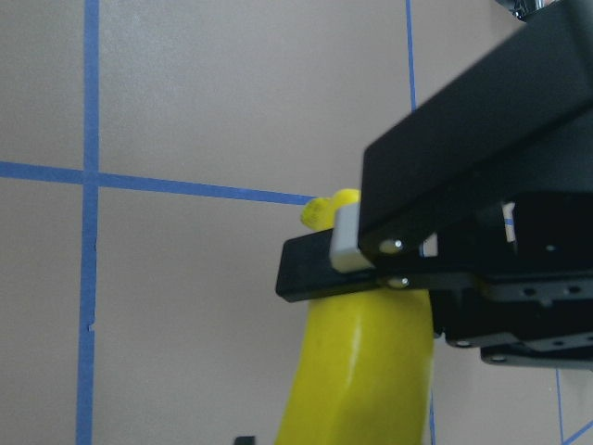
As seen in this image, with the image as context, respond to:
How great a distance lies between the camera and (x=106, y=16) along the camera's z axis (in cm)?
32.0

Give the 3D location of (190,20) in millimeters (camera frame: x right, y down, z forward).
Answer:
(-90, -172, 365)

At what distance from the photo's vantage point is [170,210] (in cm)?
33.7

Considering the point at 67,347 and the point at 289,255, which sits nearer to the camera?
the point at 289,255

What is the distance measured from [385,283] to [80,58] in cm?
28.7

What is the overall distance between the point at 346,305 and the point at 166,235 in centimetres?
22.6

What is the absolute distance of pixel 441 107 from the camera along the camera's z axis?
9.6 cm

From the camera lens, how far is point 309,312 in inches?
6.03

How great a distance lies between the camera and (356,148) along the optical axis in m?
0.487

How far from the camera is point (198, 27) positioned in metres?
0.369

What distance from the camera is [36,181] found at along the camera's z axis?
0.920 feet

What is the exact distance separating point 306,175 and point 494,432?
484 mm

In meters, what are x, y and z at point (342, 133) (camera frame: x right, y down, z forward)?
(0.051, -0.100, 0.474)

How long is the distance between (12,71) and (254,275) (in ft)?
0.759

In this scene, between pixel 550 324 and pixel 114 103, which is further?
pixel 114 103

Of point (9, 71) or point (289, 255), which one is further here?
point (9, 71)

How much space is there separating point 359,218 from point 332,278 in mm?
33

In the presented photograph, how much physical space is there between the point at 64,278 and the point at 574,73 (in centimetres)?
30.0

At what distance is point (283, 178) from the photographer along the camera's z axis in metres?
0.415

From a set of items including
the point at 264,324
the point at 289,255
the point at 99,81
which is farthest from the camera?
the point at 264,324

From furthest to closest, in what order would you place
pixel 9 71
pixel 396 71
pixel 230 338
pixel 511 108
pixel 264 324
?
pixel 396 71
pixel 264 324
pixel 230 338
pixel 9 71
pixel 511 108

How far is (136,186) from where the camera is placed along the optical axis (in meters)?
0.322

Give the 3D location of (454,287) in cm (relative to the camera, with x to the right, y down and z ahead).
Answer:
(4.4, 1.8, 12.0)
